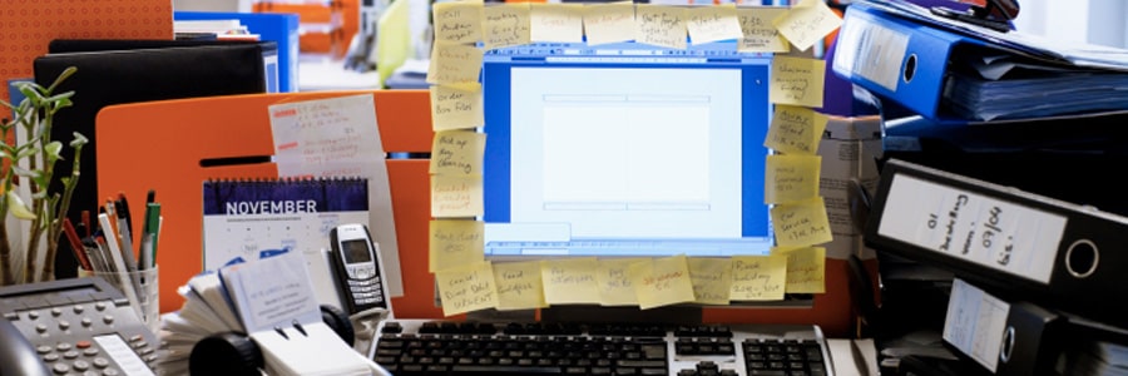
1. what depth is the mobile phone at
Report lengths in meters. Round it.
2.4 metres
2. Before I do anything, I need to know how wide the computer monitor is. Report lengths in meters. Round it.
0.3 metres
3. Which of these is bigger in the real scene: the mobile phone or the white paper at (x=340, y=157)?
the white paper
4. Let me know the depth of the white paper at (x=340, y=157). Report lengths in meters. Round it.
2.5 metres
